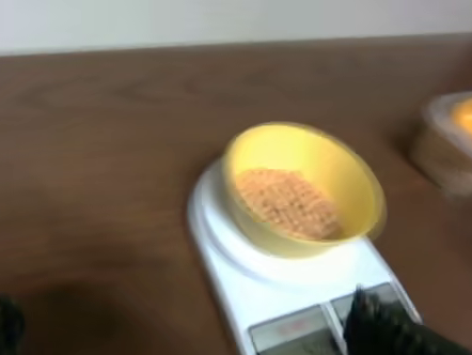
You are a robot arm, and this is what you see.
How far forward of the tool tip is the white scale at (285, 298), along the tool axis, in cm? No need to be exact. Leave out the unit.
13
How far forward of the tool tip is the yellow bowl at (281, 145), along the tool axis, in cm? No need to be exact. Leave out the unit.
22
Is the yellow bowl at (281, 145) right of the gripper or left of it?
right
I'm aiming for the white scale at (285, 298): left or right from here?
right
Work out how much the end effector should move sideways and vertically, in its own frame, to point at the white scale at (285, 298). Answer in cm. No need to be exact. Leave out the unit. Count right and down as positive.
(7, 11)
